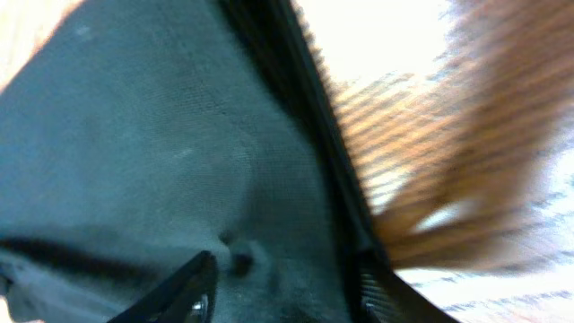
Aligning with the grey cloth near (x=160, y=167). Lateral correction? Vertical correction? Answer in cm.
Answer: 4.5cm to the left, 2.5cm up.
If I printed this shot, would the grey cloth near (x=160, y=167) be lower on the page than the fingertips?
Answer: No.
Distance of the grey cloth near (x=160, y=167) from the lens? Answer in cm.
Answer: 10.4cm.
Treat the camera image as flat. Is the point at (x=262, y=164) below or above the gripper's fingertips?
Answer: Above.
